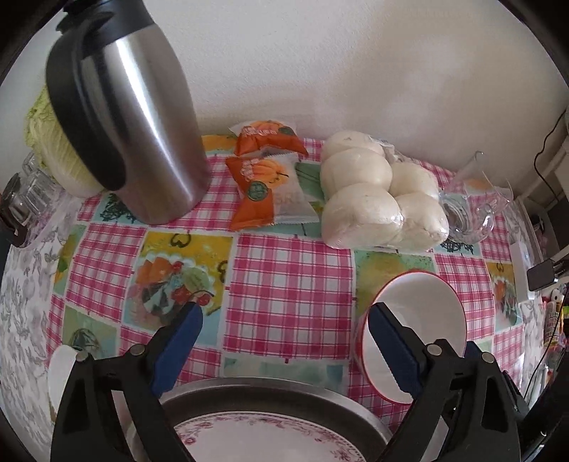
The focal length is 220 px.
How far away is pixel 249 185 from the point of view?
0.213 m

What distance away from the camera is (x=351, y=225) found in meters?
0.185

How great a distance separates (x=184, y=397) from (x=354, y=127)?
0.427 meters

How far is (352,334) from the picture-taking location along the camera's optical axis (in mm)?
198

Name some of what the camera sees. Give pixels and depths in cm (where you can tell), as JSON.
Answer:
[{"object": "steel thermos jug", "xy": [139, 120], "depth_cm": 12.5}, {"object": "floral plate", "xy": [270, 440]}, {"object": "metal tray", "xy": [221, 398], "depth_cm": 12.2}]

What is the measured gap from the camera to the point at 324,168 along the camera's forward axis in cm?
23.1

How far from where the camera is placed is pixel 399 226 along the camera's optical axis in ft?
0.609

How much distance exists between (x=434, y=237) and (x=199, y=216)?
26.7cm

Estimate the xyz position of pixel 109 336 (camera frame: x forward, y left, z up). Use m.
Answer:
(0.175, 0.201, -0.106)

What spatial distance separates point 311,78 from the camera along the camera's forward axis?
251 millimetres

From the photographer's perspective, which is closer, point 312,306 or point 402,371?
point 402,371

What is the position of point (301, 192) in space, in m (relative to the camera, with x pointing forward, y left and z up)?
(0.225, -0.019, 0.055)

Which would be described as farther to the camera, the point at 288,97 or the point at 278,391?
the point at 288,97

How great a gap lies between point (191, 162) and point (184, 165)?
0.039 feet

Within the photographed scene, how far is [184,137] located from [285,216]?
13.5 centimetres

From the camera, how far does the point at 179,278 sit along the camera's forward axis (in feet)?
0.695

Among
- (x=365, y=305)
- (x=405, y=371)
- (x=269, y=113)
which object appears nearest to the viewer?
(x=405, y=371)

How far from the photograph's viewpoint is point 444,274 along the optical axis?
225 millimetres
